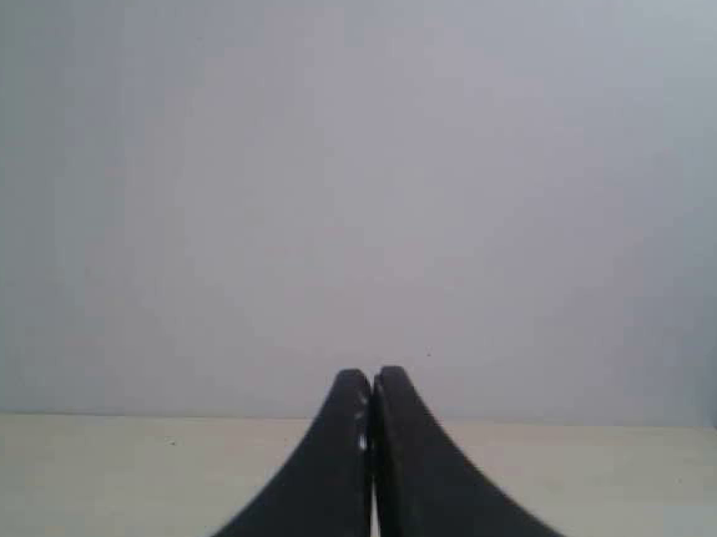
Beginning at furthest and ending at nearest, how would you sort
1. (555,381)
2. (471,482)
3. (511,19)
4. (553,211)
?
(555,381), (553,211), (511,19), (471,482)

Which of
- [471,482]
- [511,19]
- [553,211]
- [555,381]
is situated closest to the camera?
[471,482]

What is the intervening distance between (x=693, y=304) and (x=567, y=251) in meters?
0.151

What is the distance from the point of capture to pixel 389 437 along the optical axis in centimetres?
9.3

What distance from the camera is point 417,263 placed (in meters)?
0.661

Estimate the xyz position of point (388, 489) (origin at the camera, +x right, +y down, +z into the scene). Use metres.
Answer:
(0.004, 0.033, 0.094)

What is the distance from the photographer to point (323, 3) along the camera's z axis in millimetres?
577

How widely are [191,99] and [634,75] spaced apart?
43.6cm

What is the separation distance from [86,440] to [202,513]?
0.607ft

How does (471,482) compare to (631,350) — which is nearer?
(471,482)

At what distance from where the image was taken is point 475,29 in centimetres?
58.4

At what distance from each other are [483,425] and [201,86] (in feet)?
1.563

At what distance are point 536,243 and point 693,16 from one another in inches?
10.24

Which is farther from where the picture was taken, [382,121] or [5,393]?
[5,393]

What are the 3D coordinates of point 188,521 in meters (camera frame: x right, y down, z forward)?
(-0.142, 0.211, 0.529)

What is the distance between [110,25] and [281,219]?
0.248 meters

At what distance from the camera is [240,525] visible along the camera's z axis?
2.84 inches

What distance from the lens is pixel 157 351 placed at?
27.27 inches

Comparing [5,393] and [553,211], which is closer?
[553,211]

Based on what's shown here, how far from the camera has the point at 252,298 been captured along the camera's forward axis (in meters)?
0.675

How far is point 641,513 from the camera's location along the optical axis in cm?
55.7

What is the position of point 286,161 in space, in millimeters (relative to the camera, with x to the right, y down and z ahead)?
(-74, -110, 628)

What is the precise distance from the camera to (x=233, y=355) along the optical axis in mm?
693
